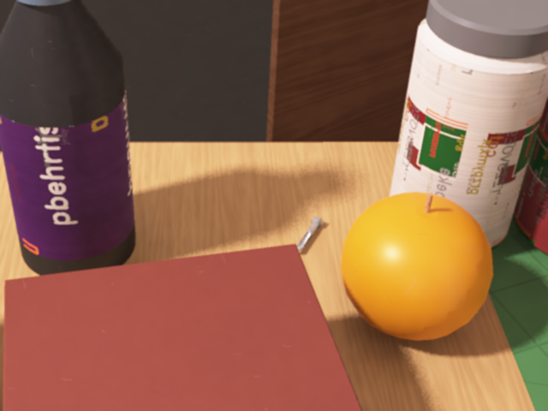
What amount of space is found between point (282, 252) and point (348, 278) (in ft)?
0.134

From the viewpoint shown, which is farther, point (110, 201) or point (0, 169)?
point (0, 169)

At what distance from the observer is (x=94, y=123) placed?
37.4 cm

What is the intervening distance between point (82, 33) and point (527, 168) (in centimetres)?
24.9

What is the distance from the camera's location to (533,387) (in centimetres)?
38.6

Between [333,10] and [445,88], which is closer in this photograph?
[445,88]

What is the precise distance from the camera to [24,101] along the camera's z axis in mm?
360

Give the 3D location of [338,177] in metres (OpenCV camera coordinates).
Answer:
(0.040, -0.017, 0.509)

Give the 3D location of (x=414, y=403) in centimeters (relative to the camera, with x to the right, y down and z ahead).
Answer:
(6.4, 9.0, 37.5)

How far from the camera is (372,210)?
39.0 centimetres

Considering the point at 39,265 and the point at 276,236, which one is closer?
the point at 39,265

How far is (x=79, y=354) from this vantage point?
31.2cm

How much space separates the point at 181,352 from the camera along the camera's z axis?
316 mm

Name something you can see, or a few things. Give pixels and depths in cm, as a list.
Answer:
- bolt (310, 232): 45.9 cm

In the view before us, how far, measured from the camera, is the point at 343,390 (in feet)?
1.002

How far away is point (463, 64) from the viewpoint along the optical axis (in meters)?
0.380

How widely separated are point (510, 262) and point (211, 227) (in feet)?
0.551

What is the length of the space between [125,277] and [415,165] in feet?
0.545
